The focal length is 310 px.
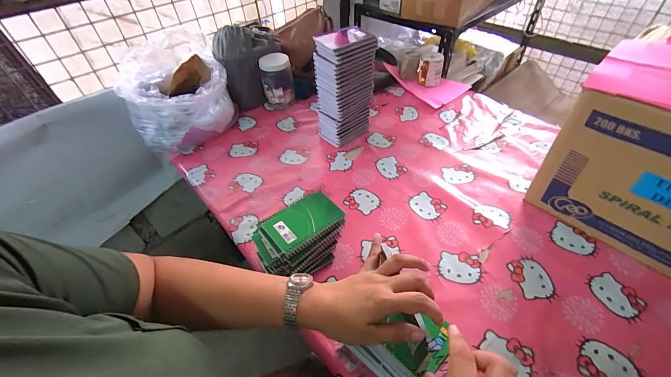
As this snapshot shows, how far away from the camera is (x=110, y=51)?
0.85m

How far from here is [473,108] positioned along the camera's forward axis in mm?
1009

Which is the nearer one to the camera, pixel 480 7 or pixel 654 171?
pixel 654 171

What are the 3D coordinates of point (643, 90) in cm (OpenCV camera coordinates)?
(47.4, -15.2, 48.1)

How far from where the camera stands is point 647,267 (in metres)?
0.60

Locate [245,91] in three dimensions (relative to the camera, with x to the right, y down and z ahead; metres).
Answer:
(-0.294, -0.315, 1.016)

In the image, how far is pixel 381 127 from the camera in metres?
0.97

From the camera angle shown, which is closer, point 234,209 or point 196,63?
point 234,209

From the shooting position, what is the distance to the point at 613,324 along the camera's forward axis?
20.85 inches

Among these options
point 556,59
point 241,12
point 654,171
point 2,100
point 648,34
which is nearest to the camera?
point 654,171

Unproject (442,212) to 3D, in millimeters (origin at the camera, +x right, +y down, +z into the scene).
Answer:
(246, 56, 720)

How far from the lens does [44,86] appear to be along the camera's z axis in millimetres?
828

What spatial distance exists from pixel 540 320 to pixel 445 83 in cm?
86.1

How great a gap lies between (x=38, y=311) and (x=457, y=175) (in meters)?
0.79

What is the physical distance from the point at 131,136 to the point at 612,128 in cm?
115.0

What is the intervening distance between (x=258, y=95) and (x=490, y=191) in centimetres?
76.7

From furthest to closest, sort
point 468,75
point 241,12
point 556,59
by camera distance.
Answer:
point 556,59 → point 468,75 → point 241,12

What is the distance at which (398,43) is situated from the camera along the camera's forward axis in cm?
155.2

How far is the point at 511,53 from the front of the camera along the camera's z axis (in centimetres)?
151.7

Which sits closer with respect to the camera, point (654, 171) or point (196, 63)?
point (654, 171)

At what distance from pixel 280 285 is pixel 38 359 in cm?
20.5

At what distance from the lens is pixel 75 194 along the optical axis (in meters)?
0.85

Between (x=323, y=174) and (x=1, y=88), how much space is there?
838mm
